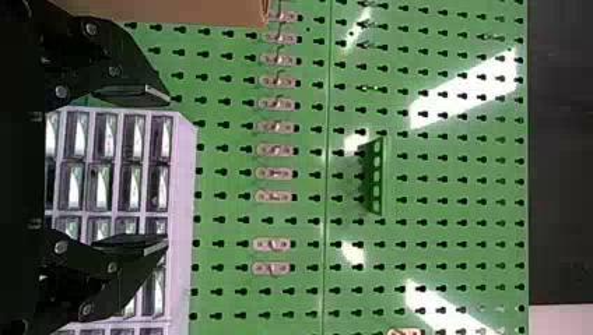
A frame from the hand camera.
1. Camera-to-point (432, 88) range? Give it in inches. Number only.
28.6
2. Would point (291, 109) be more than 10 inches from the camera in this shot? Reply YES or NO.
YES
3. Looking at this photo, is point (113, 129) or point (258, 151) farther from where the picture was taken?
point (258, 151)
